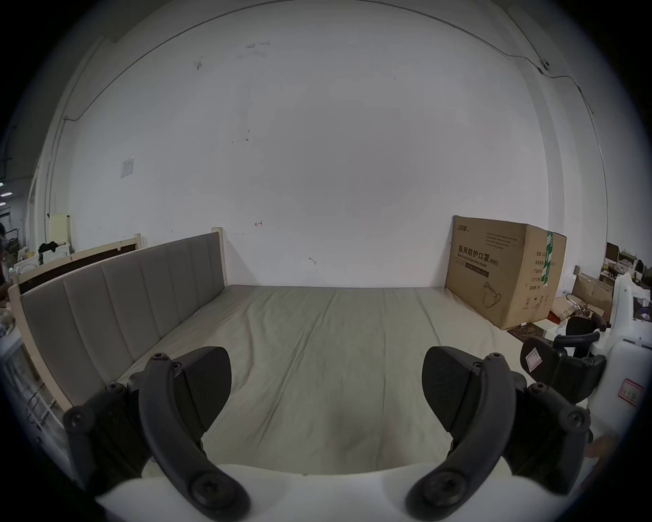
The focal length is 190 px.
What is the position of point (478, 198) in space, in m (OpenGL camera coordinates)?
(1.081, 0.451, -1.045)

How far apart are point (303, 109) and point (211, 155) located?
0.662m

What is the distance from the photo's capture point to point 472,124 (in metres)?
0.894

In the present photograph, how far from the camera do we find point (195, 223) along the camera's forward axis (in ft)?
3.631

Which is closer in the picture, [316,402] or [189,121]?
[316,402]

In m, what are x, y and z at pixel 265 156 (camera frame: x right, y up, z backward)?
(-0.365, 0.630, -1.015)

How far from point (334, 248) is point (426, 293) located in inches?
24.86

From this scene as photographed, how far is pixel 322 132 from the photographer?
979mm

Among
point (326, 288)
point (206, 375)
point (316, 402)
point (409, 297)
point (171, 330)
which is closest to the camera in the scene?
point (206, 375)

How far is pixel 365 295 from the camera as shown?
1.053 metres

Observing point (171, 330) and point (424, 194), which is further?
point (424, 194)

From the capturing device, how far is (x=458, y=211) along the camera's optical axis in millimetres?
1076

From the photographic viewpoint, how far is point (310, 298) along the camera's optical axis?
101.9 centimetres

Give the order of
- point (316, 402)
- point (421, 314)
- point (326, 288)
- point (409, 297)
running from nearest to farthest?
point (316, 402), point (421, 314), point (409, 297), point (326, 288)

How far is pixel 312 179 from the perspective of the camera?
3.447ft

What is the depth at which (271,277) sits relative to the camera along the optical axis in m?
1.193

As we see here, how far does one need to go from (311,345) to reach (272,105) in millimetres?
1336

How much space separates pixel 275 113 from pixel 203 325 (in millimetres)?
1234

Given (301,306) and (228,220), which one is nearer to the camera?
(301,306)

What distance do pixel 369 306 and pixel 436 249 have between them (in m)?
0.631

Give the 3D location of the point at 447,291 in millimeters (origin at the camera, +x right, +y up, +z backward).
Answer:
(799, -196, -1105)

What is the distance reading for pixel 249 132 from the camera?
973mm

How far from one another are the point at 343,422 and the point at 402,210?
109.6cm
